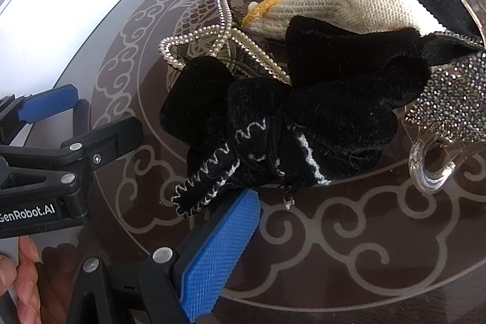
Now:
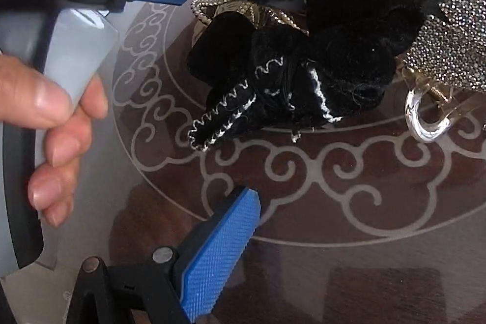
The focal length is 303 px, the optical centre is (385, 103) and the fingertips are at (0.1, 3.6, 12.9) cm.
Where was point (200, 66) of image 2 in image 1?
[174, 124]
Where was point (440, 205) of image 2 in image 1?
[451, 257]
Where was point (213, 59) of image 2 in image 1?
[187, 117]
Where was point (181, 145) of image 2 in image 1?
[167, 204]
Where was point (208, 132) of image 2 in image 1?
[193, 200]
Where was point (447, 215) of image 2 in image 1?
[459, 266]
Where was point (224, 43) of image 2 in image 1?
[199, 96]
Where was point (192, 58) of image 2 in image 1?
[165, 115]
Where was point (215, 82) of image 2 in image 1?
[193, 140]
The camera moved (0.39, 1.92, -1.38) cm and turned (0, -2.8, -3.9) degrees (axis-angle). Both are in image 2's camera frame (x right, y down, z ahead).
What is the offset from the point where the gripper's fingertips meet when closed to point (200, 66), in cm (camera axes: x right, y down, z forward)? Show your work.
Same point in image 1: (174, 124)
Lens distortion: too large to triangulate
Depth by eye ≈ 12.0 cm
Right of the camera ≈ -8.5 cm
Down from the camera ≈ -1.7 cm
From the fingertips = (right, down, depth) − fingertips = (-8.5, -1.7, 12.0) − (0.1, 3.6, 12.9) = (-8.6, -5.3, -0.9) cm
Would closing now pinch that exact spot? no
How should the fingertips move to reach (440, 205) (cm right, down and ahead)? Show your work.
Same point in image 1: (451, 257)
Lens distortion: too large to triangulate
Depth by eye ≈ 11.4 cm
Right of the camera ≈ 2.2 cm
Down from the camera ≈ 4.1 cm
From the fingertips = (right, down, depth) − fingertips = (2.2, 4.1, 11.4) − (0.1, 3.6, 12.9) = (2.1, 0.5, -1.5) cm
Would closing now pinch that exact spot? maybe
